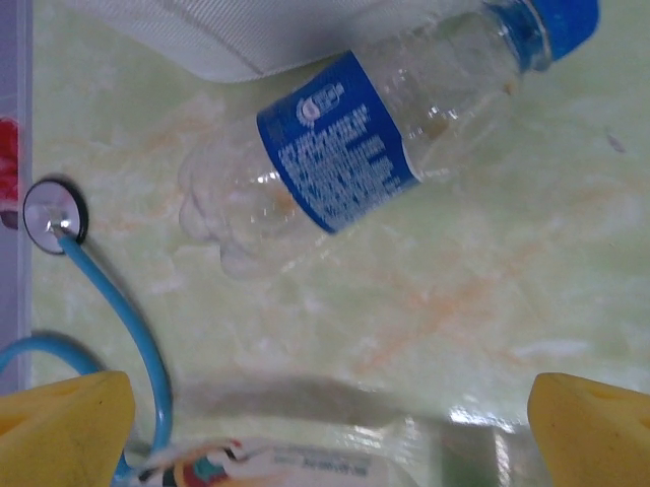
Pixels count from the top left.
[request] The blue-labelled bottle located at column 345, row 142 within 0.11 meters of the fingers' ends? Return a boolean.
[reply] True
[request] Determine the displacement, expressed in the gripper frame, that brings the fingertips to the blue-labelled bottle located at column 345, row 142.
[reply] Right by 0.004 meters; up by 0.038 meters; forward by 0.060 meters
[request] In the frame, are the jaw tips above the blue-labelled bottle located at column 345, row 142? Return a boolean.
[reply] False
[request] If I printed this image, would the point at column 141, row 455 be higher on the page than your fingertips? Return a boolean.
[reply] False
